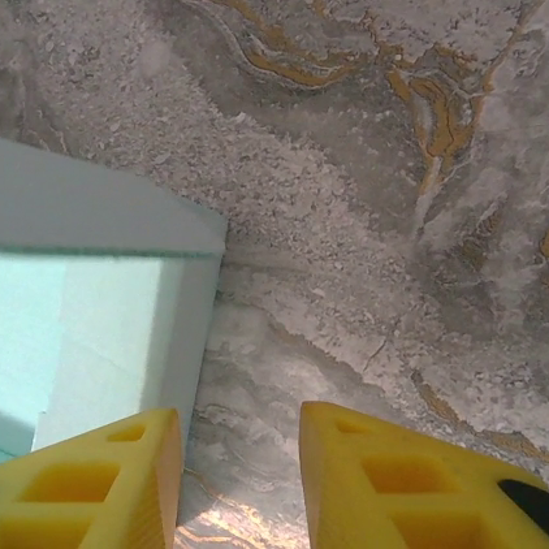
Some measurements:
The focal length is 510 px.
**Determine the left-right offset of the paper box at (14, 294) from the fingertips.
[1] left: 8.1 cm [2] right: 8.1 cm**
1

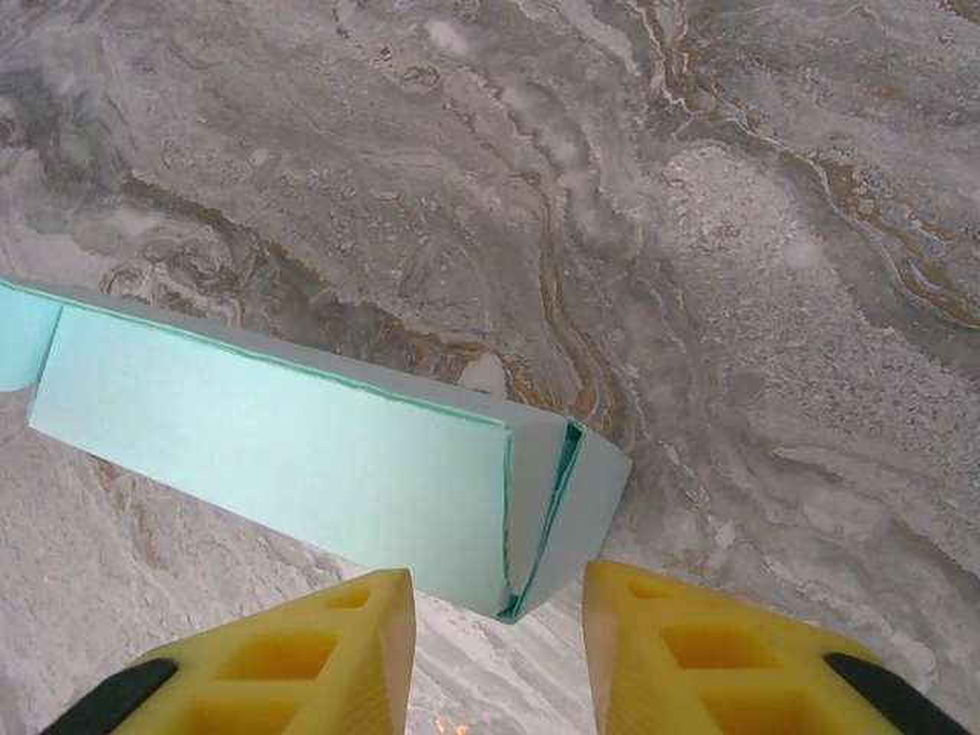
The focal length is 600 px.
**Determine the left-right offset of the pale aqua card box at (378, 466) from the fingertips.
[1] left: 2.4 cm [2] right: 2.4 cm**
1

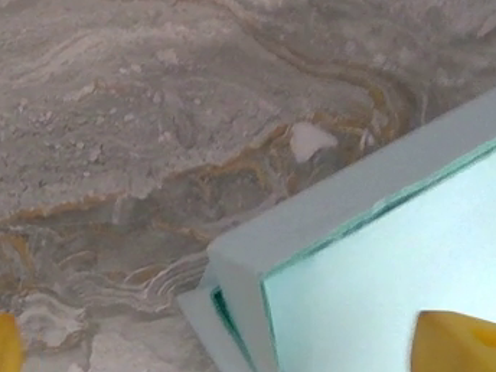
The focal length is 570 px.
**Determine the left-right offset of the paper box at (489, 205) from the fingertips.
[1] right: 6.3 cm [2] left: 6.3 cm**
1

